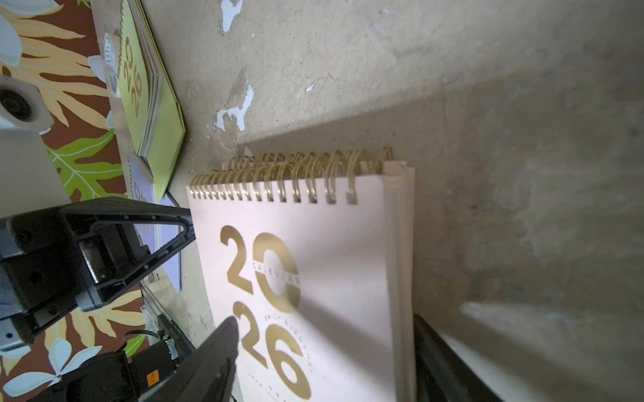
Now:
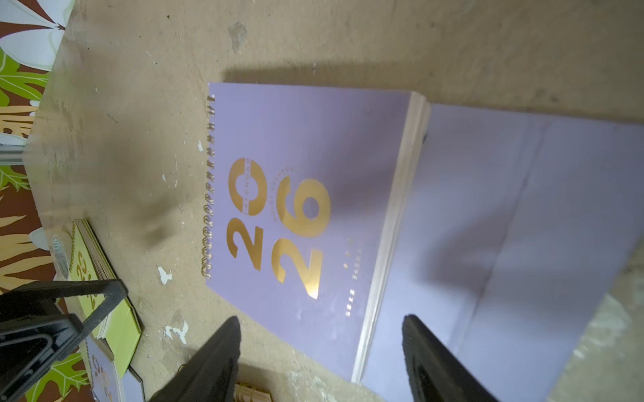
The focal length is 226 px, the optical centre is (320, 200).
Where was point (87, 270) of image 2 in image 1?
[133, 60]
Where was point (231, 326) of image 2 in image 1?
on the gripper
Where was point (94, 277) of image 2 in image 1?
[140, 69]
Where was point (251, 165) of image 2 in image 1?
out of view
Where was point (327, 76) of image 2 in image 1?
out of view
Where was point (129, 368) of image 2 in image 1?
[167, 192]
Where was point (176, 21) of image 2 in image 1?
out of view
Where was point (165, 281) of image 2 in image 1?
[229, 25]
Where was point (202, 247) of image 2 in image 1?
out of view
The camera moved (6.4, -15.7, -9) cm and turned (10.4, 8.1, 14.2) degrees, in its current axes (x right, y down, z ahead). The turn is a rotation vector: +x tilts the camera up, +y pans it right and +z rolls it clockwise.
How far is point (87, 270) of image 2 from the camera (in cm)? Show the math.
In image 1: (133, 60)
Lens distortion: small, but non-square pixels can throw off triangulation
Estimated depth ≈ 36.9 cm
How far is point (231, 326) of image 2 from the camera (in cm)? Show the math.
In image 1: it moves with the camera, so can't triangulate
Estimated depth ≈ 8.7 cm
